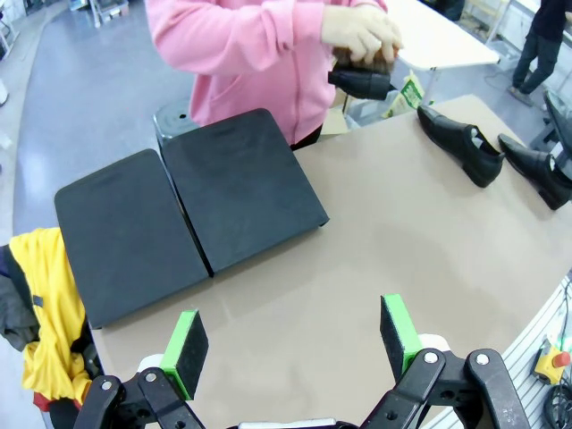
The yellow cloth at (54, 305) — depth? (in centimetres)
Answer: Approx. 67.3 centimetres.
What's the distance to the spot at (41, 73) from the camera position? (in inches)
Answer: Approx. 96.3 inches.
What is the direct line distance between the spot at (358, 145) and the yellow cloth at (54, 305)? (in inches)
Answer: Approx. 34.4 inches.
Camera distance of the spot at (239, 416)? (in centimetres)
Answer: Approx. 43.3 centimetres.
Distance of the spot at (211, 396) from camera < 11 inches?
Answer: No.
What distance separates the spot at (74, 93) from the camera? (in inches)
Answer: Approx. 88.6 inches.
